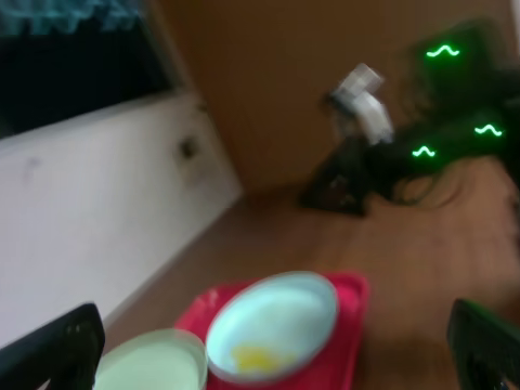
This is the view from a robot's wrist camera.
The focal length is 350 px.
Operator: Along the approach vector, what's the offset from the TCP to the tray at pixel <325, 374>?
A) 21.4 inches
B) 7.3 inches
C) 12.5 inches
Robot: B
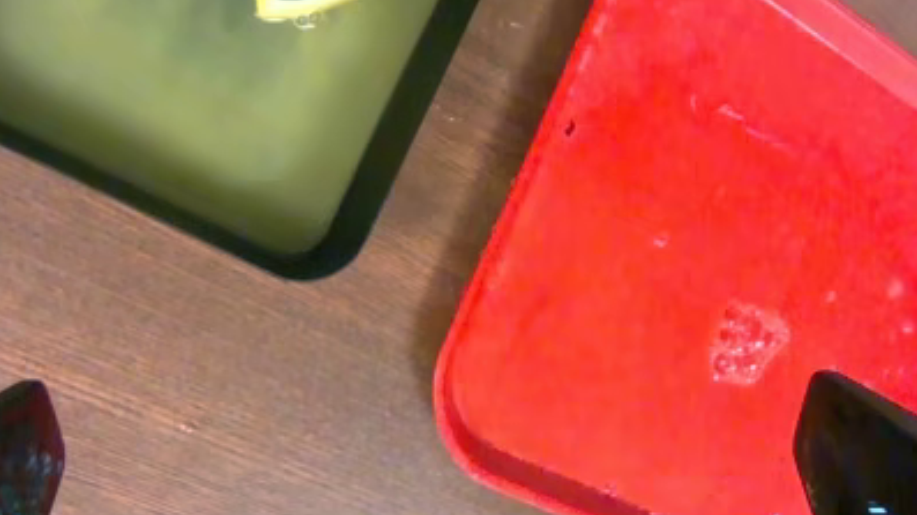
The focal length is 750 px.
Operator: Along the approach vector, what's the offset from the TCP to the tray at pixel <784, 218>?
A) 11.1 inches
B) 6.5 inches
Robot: A
